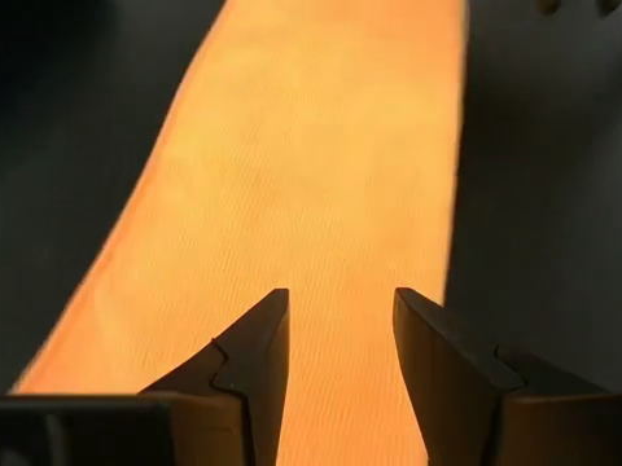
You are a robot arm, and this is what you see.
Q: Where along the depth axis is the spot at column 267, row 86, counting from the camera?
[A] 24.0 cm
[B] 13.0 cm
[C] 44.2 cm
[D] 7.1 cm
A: [A] 24.0 cm
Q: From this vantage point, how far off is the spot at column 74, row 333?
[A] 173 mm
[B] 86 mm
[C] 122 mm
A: [A] 173 mm
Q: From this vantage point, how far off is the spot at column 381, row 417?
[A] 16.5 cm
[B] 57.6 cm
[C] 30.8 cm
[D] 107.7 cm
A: [A] 16.5 cm
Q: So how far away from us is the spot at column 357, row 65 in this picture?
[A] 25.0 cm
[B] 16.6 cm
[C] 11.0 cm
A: [A] 25.0 cm
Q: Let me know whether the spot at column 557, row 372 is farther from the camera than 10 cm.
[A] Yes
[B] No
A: [B] No
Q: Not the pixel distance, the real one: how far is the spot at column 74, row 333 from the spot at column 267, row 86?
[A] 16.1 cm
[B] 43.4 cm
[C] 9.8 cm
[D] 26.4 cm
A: [A] 16.1 cm
